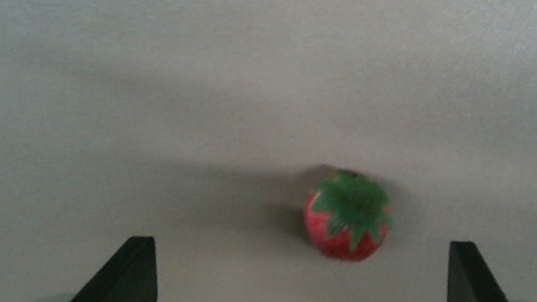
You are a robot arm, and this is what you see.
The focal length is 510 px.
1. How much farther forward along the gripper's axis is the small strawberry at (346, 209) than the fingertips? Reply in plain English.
0.6 inches.
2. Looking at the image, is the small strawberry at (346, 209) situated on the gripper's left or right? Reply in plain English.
Confirmed: right.
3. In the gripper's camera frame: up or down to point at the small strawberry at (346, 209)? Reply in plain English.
Up.
